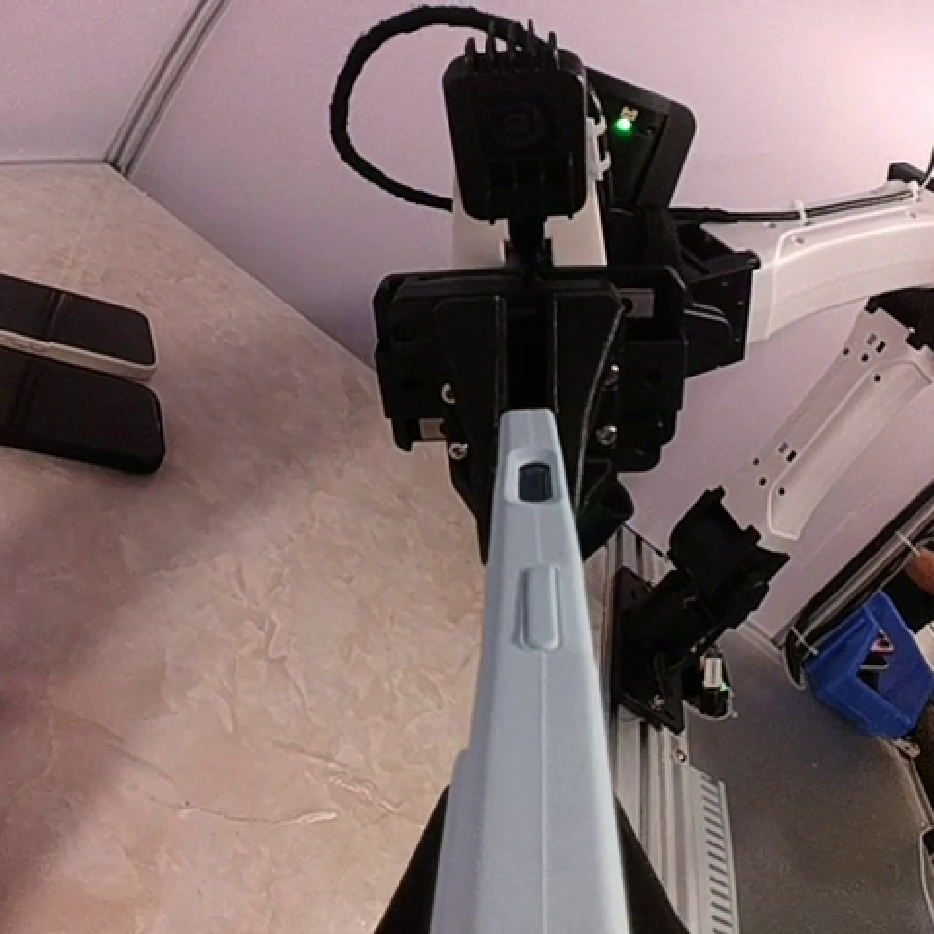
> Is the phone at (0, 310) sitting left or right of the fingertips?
left
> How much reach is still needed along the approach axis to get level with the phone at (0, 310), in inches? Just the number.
11.4
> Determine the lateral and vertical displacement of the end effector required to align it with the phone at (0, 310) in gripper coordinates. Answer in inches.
12.8 left, 1.1 up
